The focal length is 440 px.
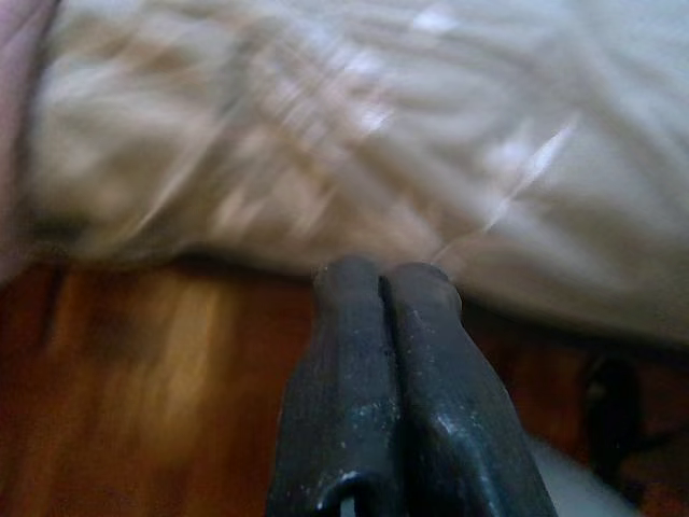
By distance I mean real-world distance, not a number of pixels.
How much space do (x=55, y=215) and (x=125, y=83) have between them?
92mm

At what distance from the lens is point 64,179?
0.823 ft

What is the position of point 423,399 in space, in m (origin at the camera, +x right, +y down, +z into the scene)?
(0.011, 0.018, 0.057)

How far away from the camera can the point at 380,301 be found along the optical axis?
79 millimetres

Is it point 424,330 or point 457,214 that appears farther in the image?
point 457,214

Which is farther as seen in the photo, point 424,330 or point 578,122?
point 578,122

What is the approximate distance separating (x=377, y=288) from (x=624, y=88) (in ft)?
0.814

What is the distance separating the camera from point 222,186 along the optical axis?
250 millimetres

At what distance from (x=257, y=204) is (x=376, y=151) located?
7.4 centimetres

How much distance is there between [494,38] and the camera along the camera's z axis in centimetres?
24.9

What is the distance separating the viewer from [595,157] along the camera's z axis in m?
0.242

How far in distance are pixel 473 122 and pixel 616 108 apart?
3.27 inches

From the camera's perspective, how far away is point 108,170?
248 mm

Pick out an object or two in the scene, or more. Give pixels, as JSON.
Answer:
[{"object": "wooden floor", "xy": [129, 408]}]

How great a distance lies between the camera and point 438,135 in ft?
0.798

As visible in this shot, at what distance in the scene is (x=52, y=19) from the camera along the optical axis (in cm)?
24.2

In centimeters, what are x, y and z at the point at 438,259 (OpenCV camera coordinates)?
(5.6, -0.1, 25.4)
